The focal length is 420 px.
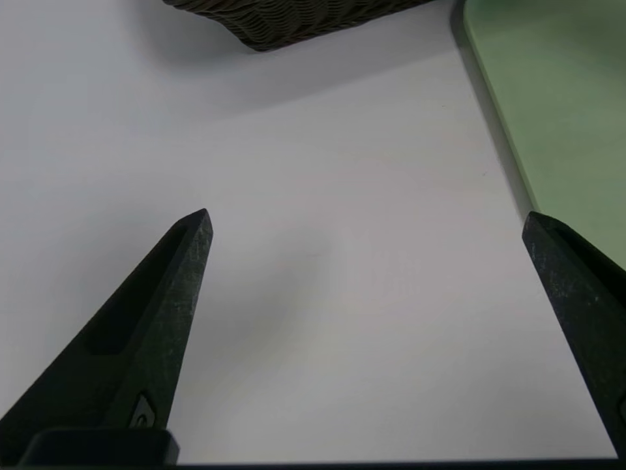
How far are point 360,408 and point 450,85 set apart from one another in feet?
0.795

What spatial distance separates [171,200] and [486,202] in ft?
0.767

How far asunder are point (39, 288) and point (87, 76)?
0.182 meters

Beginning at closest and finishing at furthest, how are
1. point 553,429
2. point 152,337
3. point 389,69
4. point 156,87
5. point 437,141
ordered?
point 152,337
point 553,429
point 437,141
point 389,69
point 156,87

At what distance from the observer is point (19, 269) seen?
33.6 centimetres

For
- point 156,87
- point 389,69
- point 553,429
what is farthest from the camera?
point 156,87

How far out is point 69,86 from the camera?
1.216 ft

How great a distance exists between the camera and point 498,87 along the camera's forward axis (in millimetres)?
306

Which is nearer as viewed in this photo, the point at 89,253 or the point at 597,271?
the point at 597,271

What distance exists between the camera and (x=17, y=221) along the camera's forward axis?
1.137 ft

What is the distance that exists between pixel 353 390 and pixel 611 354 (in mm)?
210

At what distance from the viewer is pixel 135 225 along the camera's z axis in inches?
12.94

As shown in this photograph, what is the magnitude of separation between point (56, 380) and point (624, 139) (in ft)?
1.147

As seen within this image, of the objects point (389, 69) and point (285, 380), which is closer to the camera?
point (285, 380)

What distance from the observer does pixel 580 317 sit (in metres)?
0.093

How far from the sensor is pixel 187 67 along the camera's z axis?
14.02 inches

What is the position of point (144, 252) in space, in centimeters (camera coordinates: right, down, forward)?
(-12.6, 1.3, 32.2)

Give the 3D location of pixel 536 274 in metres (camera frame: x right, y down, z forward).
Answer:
(0.149, 0.026, 0.272)

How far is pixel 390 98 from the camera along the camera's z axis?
1.050ft

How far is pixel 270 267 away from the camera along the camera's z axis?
30.3 cm

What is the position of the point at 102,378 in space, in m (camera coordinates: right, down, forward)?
(-0.035, 0.024, 0.071)

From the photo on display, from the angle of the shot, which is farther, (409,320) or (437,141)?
(437,141)

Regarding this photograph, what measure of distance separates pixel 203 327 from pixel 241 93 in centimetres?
18.5
